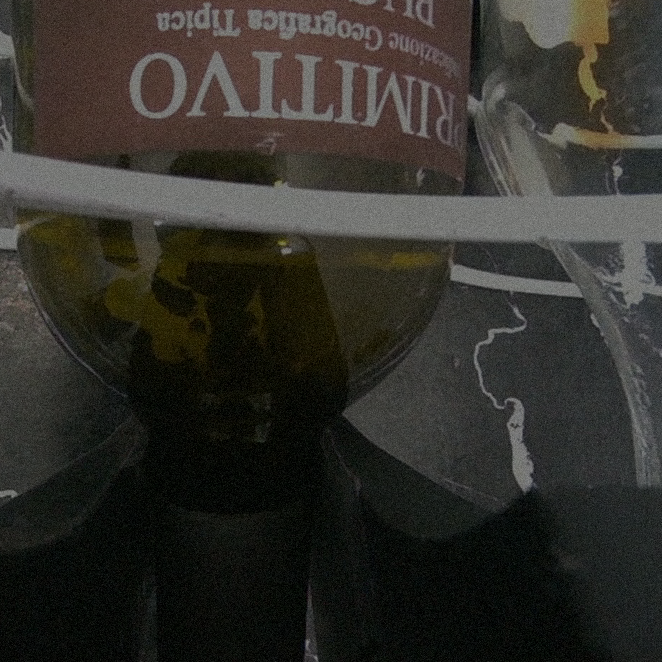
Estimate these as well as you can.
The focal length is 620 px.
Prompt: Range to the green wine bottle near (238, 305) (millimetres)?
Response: 86 mm

